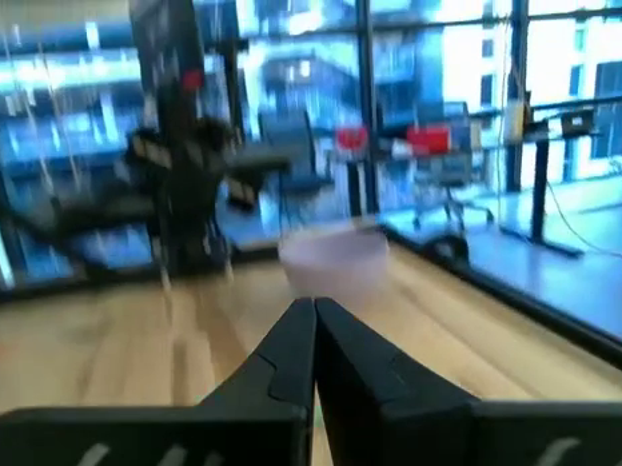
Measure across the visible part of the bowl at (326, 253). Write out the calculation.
Physical size ≈ 13.3 cm
Opposite edges: (283, 266), (386, 266)
Apparent size = 386 - 283 = 103 px
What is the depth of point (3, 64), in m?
3.049
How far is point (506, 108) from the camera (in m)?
2.880
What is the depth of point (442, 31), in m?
3.545
